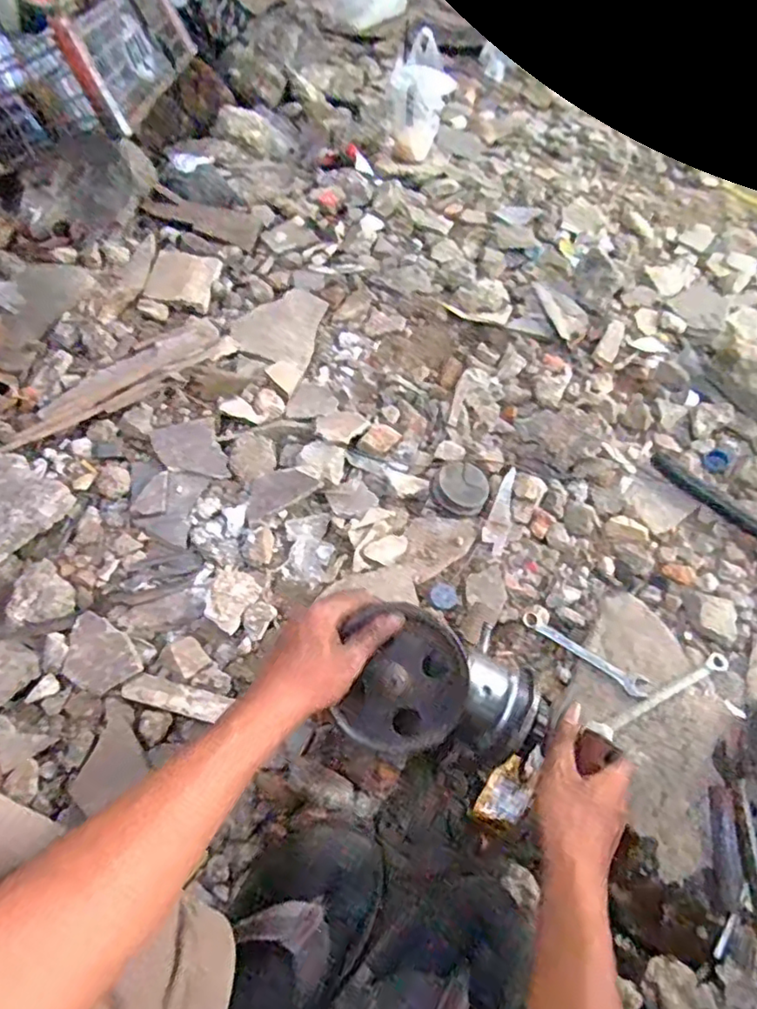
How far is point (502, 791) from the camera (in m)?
0.585
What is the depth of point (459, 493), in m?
0.755
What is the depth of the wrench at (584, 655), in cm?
67.2
